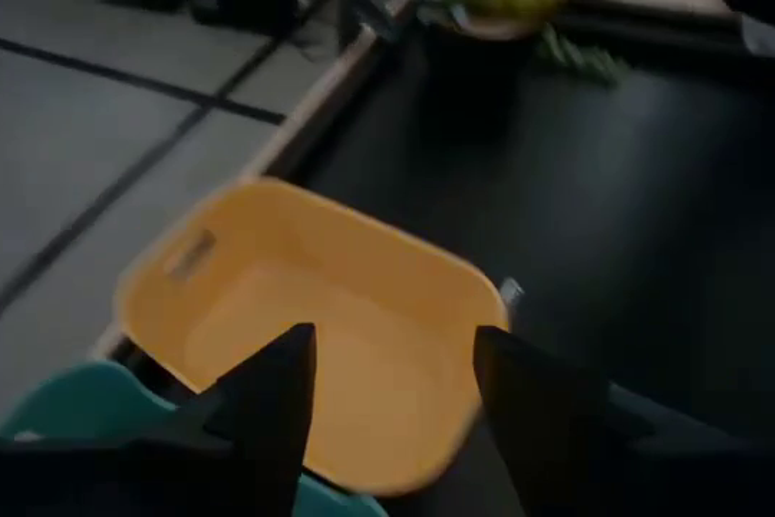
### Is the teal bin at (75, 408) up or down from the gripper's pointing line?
Down

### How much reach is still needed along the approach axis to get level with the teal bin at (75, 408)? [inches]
Approx. 2.4 in

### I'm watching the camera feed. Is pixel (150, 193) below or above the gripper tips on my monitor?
Above

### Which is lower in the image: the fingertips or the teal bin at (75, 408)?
The teal bin at (75, 408)

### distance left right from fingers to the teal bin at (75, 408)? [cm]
12.4 cm to the left

